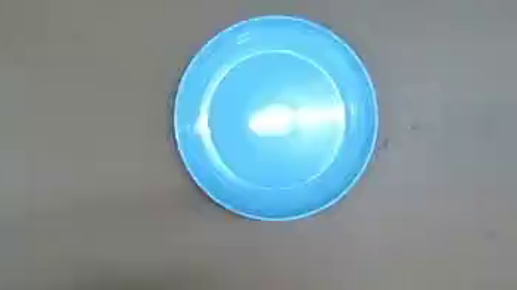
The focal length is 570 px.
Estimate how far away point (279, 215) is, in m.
0.566
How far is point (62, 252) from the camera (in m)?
0.590
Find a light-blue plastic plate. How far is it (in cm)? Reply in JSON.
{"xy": [276, 119], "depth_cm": 57.1}
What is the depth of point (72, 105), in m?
0.575
